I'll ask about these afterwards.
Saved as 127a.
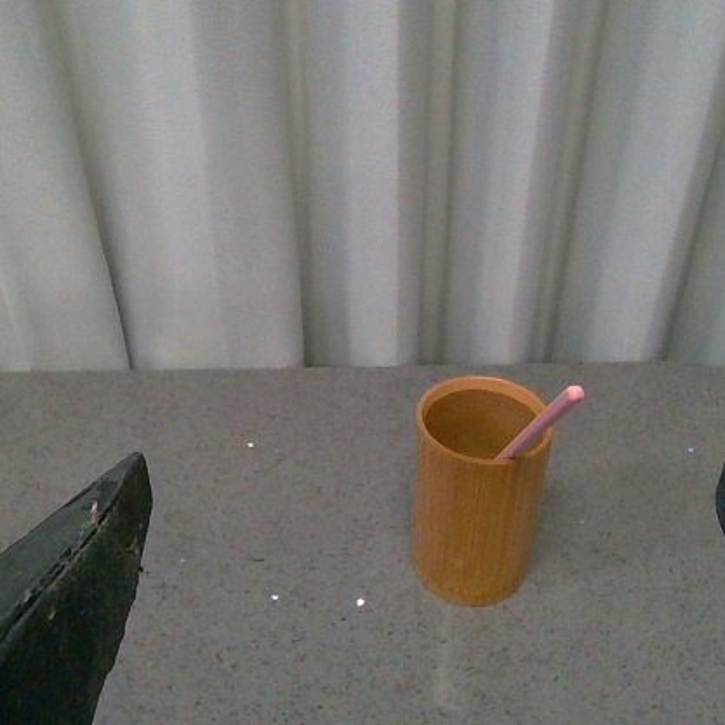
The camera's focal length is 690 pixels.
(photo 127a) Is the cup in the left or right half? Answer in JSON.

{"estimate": "right"}

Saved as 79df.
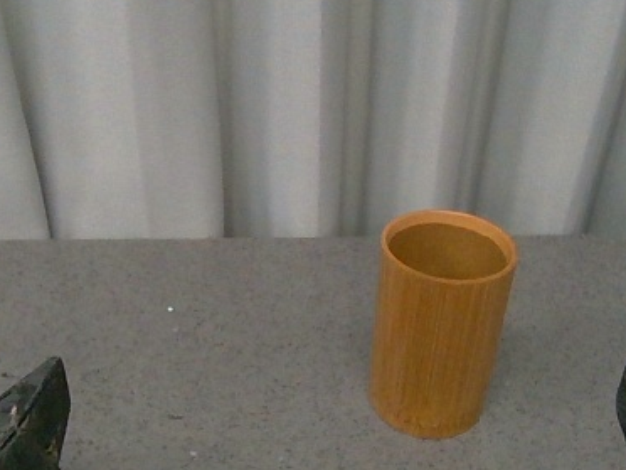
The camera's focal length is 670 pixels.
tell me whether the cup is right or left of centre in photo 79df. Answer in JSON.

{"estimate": "right"}

